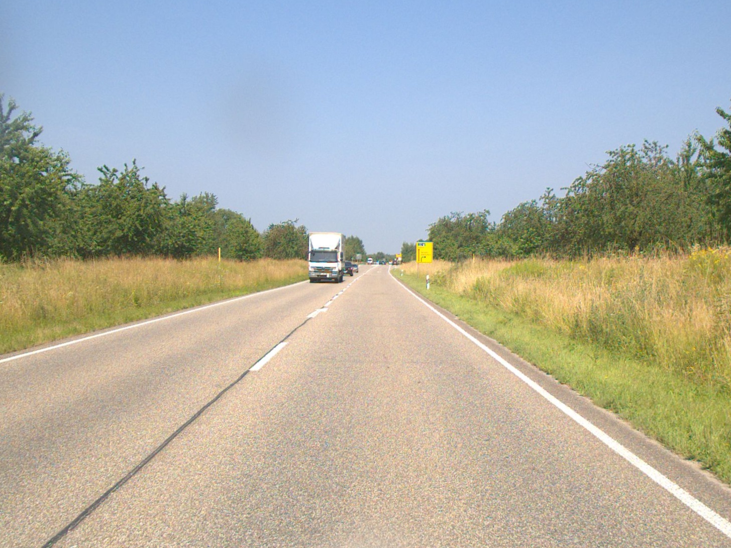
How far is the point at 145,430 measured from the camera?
7.53m

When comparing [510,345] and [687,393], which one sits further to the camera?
[510,345]

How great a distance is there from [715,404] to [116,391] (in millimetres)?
6960

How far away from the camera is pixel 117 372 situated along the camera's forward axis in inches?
445

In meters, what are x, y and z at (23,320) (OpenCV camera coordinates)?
(-7.87, 1.03, 19.00)

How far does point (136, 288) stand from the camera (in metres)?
28.3

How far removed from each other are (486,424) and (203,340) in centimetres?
921

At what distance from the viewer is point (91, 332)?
17.6 m

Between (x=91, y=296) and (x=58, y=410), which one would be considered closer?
(x=58, y=410)

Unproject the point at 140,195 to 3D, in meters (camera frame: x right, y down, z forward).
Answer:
(-17.52, -5.82, 63.99)

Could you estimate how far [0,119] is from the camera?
38.3m

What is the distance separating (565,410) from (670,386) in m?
2.28

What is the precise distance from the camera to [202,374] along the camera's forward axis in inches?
442

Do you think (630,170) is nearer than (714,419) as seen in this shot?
No

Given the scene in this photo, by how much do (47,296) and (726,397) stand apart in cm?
1808

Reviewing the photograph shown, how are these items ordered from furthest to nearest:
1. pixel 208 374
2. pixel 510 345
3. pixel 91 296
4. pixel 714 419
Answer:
pixel 91 296
pixel 510 345
pixel 208 374
pixel 714 419

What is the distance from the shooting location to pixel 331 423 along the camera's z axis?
7.96 m

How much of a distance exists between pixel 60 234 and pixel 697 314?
43.7 meters

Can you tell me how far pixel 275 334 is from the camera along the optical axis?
57.4ft

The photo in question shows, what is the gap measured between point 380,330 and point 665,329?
6854 millimetres

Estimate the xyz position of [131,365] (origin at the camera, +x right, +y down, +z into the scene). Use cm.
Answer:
(-342, 128, 1202)

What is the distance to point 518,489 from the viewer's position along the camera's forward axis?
18.5 ft

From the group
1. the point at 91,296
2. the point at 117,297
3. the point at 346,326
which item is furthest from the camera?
the point at 117,297
